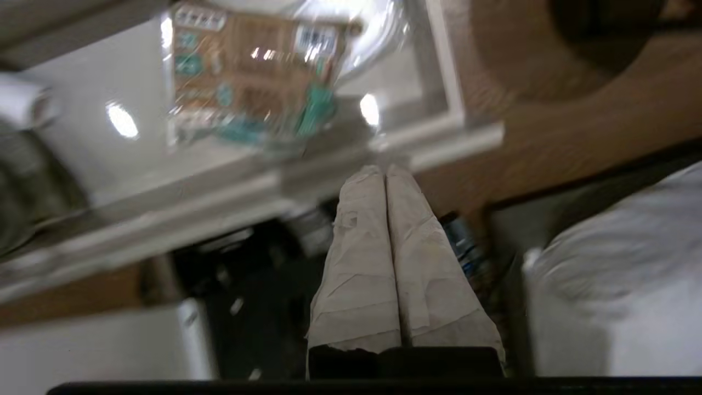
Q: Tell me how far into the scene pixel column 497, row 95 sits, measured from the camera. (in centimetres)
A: about 93.1 cm
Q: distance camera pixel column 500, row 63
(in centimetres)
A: about 89.8 cm
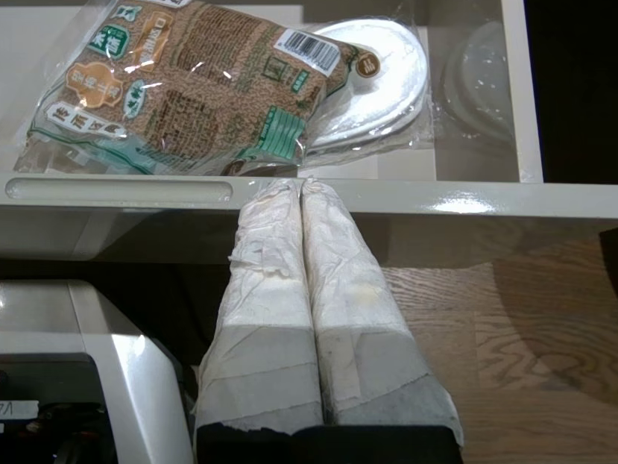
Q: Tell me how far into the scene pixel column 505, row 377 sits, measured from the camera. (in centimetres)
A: about 80.9 cm
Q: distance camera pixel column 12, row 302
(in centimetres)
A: about 52.4 cm
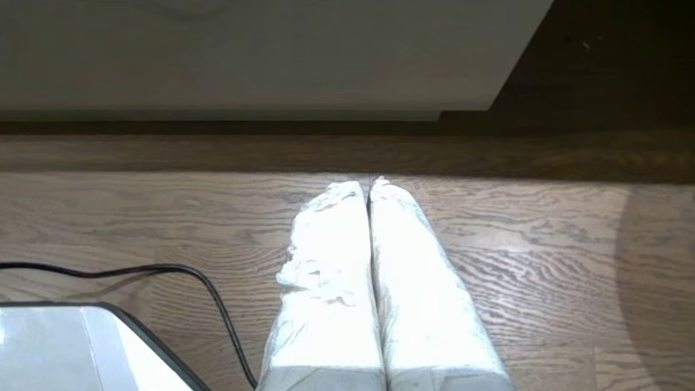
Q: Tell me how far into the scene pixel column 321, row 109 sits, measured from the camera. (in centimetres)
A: about 77.1 cm
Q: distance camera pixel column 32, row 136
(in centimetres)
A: about 85.8 cm
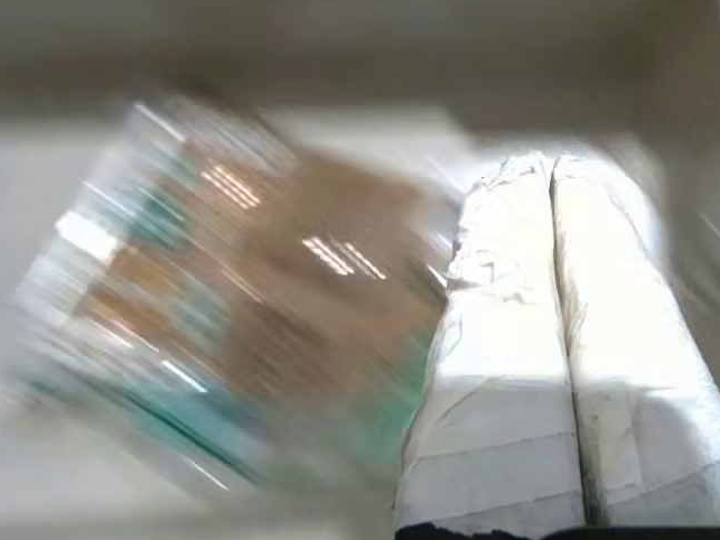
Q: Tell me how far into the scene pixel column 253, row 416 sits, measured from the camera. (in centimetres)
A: about 37.6 cm
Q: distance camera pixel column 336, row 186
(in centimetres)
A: about 37.3 cm
